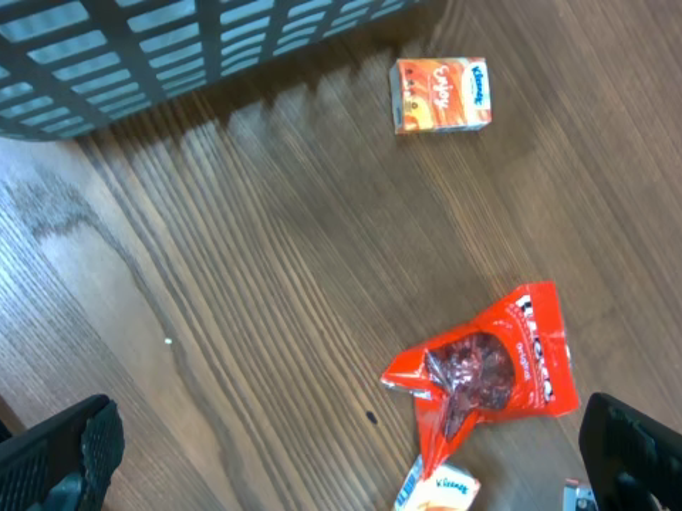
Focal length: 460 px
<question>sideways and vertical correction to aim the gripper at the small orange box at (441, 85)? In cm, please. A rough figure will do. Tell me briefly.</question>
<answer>That's 7 centimeters right and 4 centimeters up.</answer>
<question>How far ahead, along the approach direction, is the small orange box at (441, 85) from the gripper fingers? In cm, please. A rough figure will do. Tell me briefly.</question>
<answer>About 30 centimeters.</answer>
